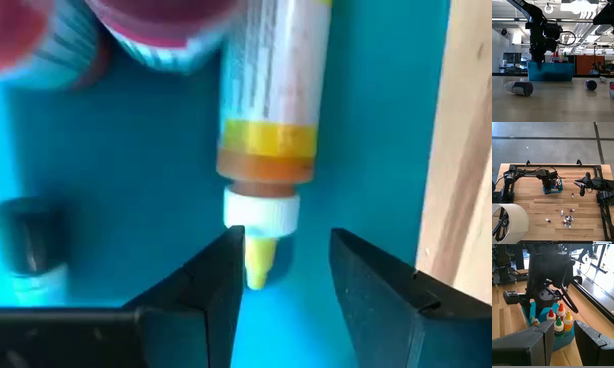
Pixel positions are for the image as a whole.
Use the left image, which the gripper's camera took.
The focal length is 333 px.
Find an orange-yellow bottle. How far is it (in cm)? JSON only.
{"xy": [268, 111], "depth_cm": 9.5}
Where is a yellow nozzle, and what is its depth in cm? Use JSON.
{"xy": [259, 269], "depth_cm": 11.2}
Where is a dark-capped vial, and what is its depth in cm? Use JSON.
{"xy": [28, 235], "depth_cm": 10.5}
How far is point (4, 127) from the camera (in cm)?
10.9
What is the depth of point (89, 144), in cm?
11.4
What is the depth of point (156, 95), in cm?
11.4
